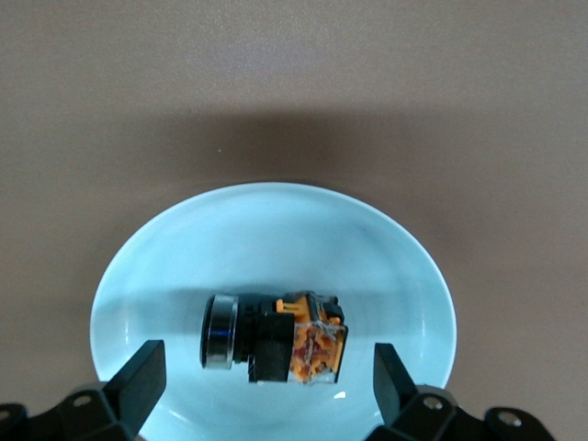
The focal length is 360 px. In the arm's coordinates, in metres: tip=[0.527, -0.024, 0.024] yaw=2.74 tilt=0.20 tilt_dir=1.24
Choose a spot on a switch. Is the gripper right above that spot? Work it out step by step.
Switch: at (276, 338)
Spot straight below the gripper: (272, 351)
Error right in the picture ~ 0.002 m
Error up in the picture ~ 0.006 m
Picture right, in the arm's axes = (cos(yaw), sin(yaw)) = (cos(2.74), sin(2.74)) = (-0.920, 0.391)
Picture up, in the arm's axes = (-sin(yaw), cos(yaw)) = (-0.391, -0.920)
Move = error right * picture right + error up * picture up = 0.002 * (-0.920, 0.391) + 0.006 * (-0.391, -0.920) = (-0.004, -0.005) m
New position = tip + move = (0.527, -0.024) + (-0.004, -0.005) = (0.523, -0.029) m
Length of the move = sqrt((-0.004)**2 + (-0.005)**2) = 0.006 m
Lined up (within 0.02 m)? 0.006 < 0.02, so yes
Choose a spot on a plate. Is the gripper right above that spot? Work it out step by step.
Plate: at (276, 234)
Spot straight below the gripper: (272, 351)
Error right in the picture ~ 0.002 m
Error up in the picture ~ 0.047 m
Picture right, in the arm's axes = (cos(yaw), sin(yaw)) = (cos(2.74), sin(2.74)) = (-0.920, 0.391)
Picture up, in the arm's axes = (-sin(yaw), cos(yaw)) = (-0.391, -0.920)
Move = error right * picture right + error up * picture up = 0.002 * (-0.920, 0.391) + 0.047 * (-0.391, -0.920) = (-0.020, -0.042) m
New position = tip + move = (0.527, -0.024) + (-0.020, -0.042) = (0.507, -0.066) m
Length of the move = sqrt((-0.020)**2 + (-0.042)**2) = 0.047 m
Lined up (within 0.02 m)? 0.047 >= 0.02, so no
